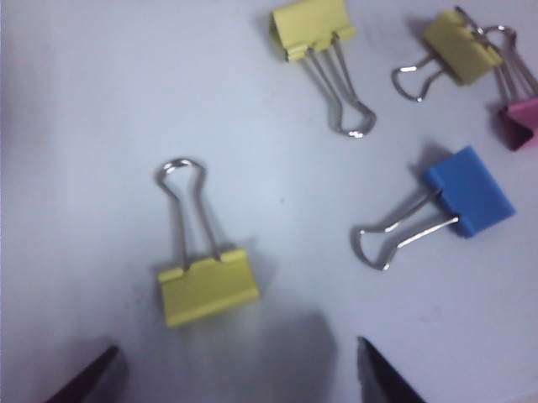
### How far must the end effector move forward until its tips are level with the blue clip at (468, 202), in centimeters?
The blue clip at (468, 202) is 4 cm ahead.

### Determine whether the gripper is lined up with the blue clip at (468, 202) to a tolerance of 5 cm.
no

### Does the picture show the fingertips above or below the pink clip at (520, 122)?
In the picture, the fingertips are below the pink clip at (520, 122).

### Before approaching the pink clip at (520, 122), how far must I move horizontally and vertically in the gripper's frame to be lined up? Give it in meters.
Move the gripper 0.09 m right and 0.04 m up.

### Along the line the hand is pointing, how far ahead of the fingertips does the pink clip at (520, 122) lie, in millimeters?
57 mm ahead.

